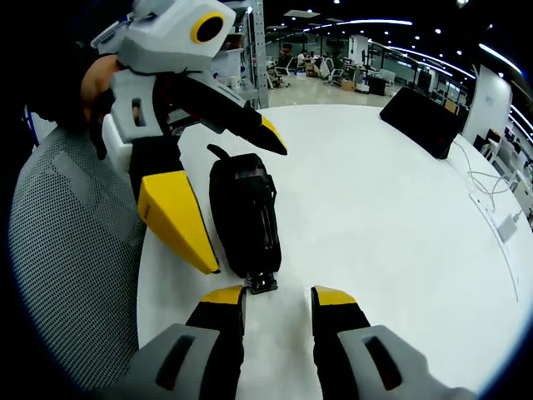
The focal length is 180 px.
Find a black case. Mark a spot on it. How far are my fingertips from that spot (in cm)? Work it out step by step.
Where the fingertips would meet: pixel (278, 285), depth ≈ 12.5 cm
Black case: pixel (245, 212), depth ≈ 11.9 cm
Ahead = object depth − fingertip depth = 11.9 − 12.5 = -0.6 cm
Right of the fingertips ≈ -2.3 cm
Down from the fingertips ≈ -5.6 cm
Straight-line distance = √(ahead² + right² + down²) = √((-0.6)² + (-2.3)² + (-5.6)²) = 6.1 cm
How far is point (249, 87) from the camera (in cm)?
88.1
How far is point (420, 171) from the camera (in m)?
0.244
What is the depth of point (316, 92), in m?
3.216
